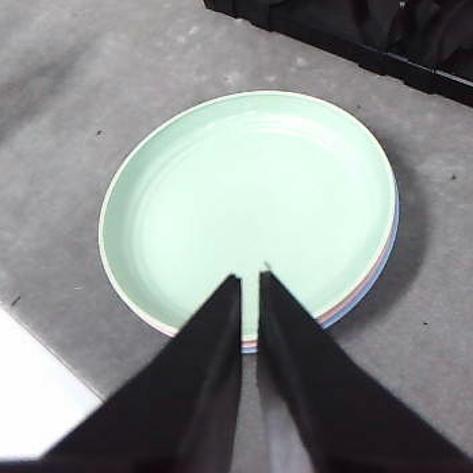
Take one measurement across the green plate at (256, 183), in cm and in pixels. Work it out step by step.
Actual size ≈ 20.2 cm
Edges: (104, 267), (391, 171)
Size in the image = √((391 - 104)² + (267 - 171)²) = 303 px
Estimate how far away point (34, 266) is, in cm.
46.9
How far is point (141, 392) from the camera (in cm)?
7.9
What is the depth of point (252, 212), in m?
0.44
